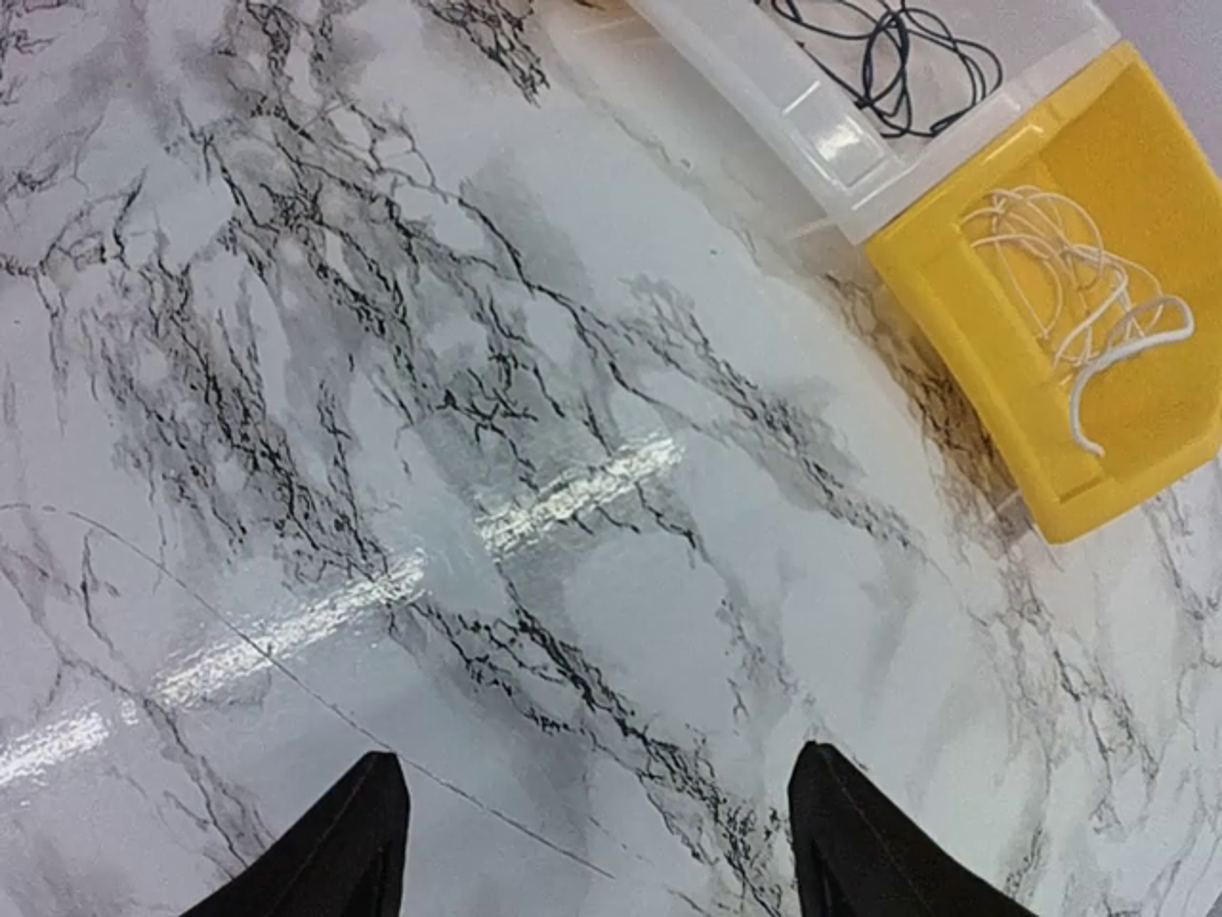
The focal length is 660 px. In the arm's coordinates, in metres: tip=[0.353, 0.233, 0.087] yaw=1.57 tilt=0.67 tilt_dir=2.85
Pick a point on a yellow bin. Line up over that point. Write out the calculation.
Yellow bin: at (1110, 144)
Where the gripper would land: (537, 702)
Error right in the picture ~ 0.238 m
Error up in the picture ~ 0.202 m
Picture right, in the arm's axes = (cos(yaw), sin(yaw)) = (cos(1.57), sin(1.57)) = (0.001, 1.000)
Picture up, in the arm's axes = (-sin(yaw), cos(yaw)) = (-1.000, 0.001)
Move = error right * picture right + error up * picture up = 0.238 * (0.001, 1.000) + 0.202 * (-1.000, 0.001) = (-0.202, 0.238) m
Goal = tip + move = (0.353, 0.233) + (-0.202, 0.238) = (0.151, 0.471) m
Distance to move = sqrt((-0.202)**2 + 0.238**2) = 0.312 m
Lined up before the move (within 0.02 m)? 0.312 >= 0.02, so no
